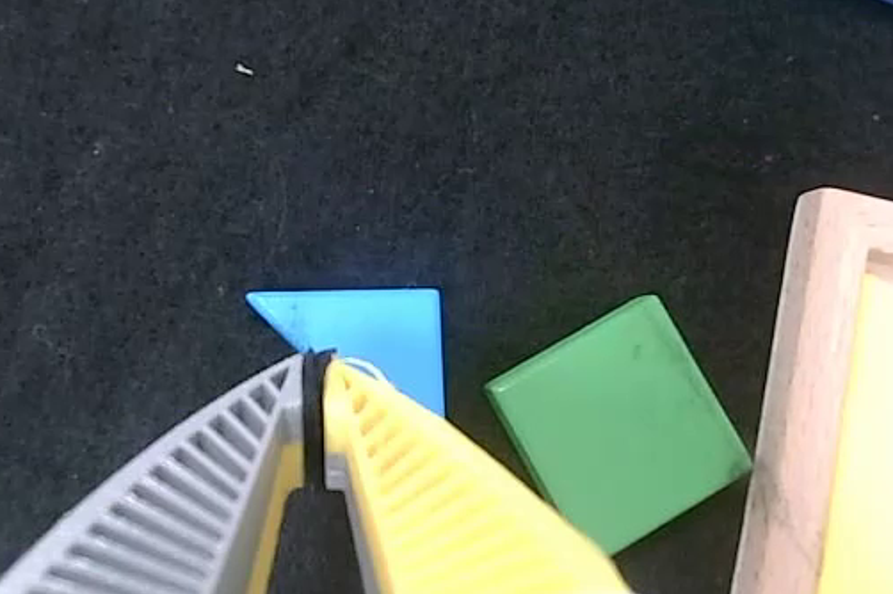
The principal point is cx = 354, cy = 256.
Query: Give the green square's coordinates in the camera frame, in centimetres, with axes x right, y up, z backward.
Result: (4.7, -3.1, -14.1)
Query: x, y, z in centimetres of the blue triangle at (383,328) relative to the camera (x right, y up, z backward)?
Result: (0.5, -1.2, -14.1)
